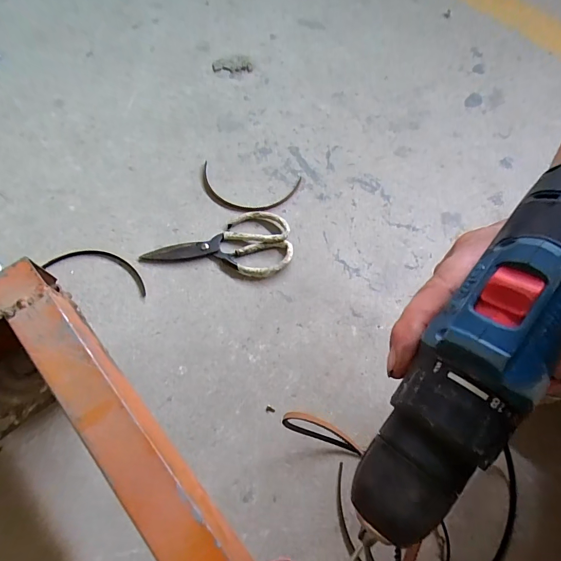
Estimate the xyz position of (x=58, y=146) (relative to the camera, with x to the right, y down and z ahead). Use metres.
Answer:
(-0.345, -0.209, 0.588)

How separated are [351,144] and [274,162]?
5.17 inches

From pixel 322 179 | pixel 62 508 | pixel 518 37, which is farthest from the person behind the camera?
pixel 518 37

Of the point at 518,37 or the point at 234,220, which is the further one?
the point at 518,37

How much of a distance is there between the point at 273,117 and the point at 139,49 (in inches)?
11.81

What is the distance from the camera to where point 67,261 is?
1.652 feet

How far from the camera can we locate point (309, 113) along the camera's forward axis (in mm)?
627

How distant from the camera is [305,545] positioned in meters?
0.382

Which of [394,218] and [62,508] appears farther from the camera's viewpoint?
[394,218]

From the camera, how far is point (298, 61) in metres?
0.671

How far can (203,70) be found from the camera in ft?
2.221

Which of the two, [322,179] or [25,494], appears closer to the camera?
[25,494]

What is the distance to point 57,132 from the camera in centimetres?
60.2

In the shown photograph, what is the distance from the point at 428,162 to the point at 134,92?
502 mm

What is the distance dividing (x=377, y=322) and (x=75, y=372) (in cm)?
35.0

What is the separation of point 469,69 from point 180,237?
60.0cm

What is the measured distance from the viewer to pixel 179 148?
22.99 inches

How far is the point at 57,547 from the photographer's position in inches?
14.80

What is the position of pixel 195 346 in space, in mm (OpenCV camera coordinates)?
(-107, 83, 465)

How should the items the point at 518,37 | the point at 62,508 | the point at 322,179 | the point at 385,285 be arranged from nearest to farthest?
1. the point at 62,508
2. the point at 385,285
3. the point at 322,179
4. the point at 518,37

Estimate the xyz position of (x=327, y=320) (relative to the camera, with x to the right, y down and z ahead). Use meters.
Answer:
(0.062, 0.053, 0.487)

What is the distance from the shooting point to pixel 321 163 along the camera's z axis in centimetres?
58.6

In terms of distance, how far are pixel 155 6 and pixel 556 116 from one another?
2.635ft
